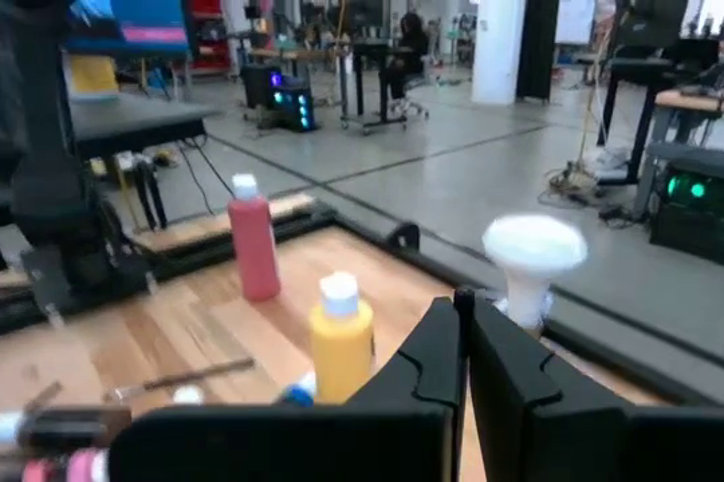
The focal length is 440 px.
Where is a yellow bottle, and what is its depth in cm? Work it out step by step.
Pixel: (342, 315)
Edge pixels: (310, 338), (371, 337)
Size in pixels = √((371 - 310)² + (338 - 337)²) = 61 px
True size ≈ 4.6 cm
Depth = focal length × true size / size in pixels = 440 × 4.6 / 61 = 33.2 cm
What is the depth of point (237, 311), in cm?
56.1
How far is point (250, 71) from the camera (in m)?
4.965
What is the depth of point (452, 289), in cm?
62.1
